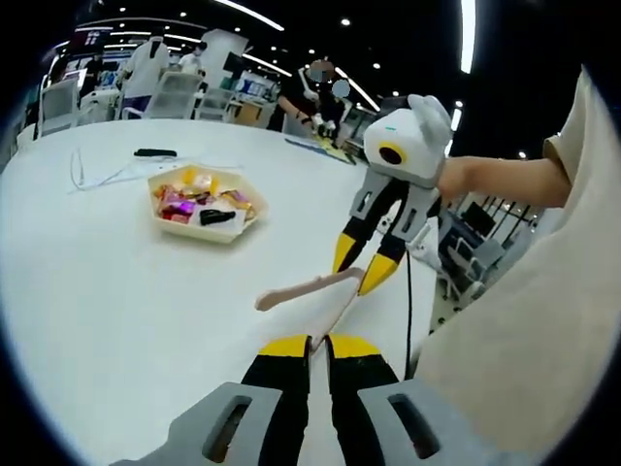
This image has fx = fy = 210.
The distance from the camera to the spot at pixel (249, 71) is 3.625 m.
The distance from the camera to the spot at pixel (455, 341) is 0.206 m.
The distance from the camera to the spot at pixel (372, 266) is 0.193 m.
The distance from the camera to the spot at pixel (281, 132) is 1.367 m.
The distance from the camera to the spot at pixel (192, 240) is 0.248 m.
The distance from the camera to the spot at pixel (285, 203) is 0.456 m.
